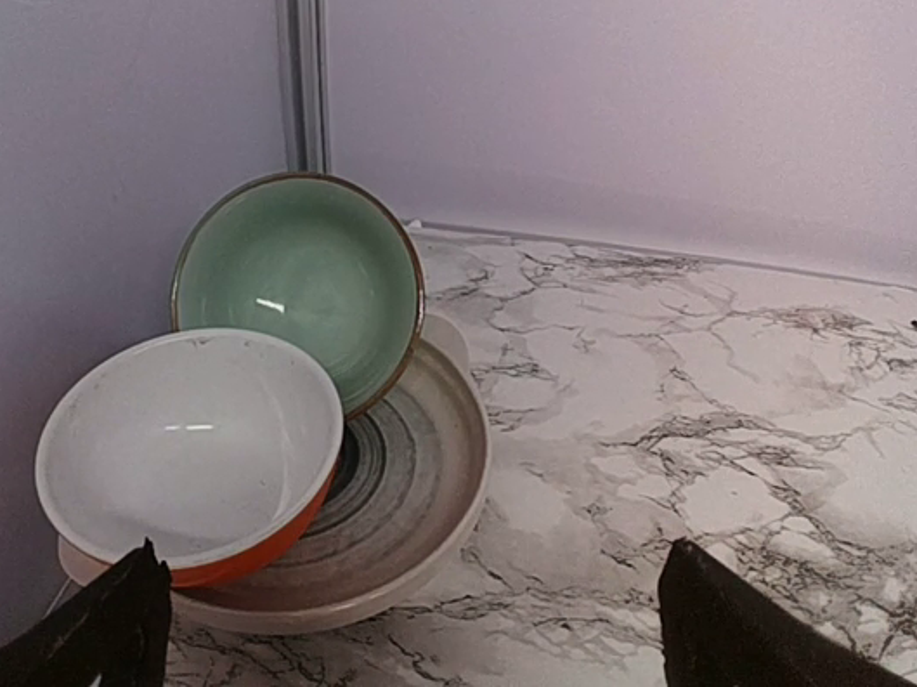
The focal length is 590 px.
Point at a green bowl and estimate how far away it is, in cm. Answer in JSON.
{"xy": [302, 261], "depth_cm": 28.9}
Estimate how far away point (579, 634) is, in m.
0.19
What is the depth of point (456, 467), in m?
0.25
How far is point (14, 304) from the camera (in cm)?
21.5
